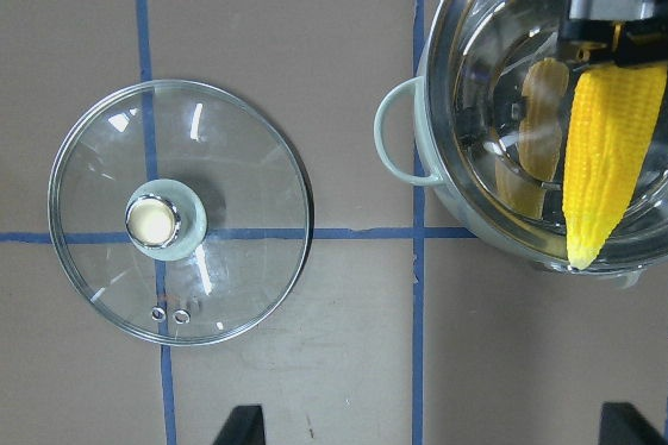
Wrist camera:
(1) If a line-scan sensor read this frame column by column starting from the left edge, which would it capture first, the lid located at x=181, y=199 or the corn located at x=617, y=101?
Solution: the lid
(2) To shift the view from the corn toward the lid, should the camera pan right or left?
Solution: left
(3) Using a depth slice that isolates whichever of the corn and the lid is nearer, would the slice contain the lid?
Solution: no
